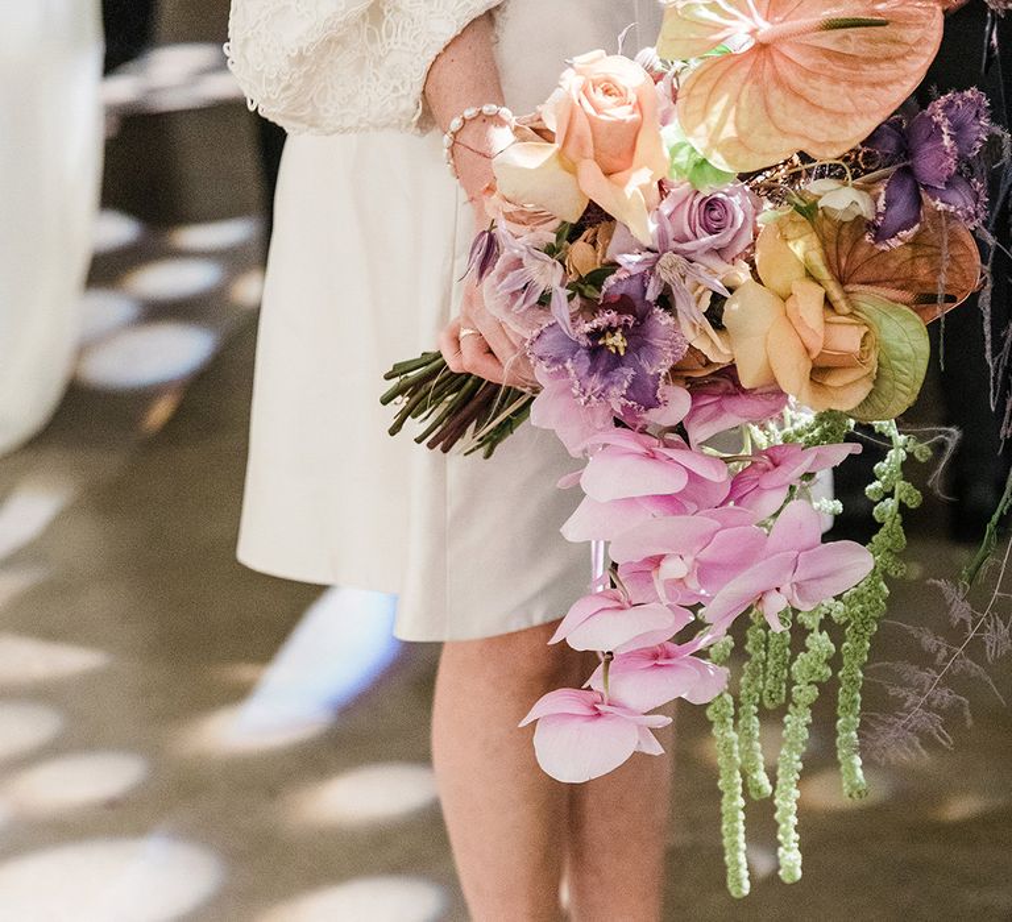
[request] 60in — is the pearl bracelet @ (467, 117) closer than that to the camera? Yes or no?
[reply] no
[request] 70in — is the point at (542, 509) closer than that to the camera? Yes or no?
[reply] no
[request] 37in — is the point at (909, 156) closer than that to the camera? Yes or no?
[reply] no
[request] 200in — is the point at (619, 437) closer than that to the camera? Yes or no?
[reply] yes
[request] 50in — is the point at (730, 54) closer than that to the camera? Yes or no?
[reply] no
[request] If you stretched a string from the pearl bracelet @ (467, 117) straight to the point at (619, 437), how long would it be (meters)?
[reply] About 0.336m apart.
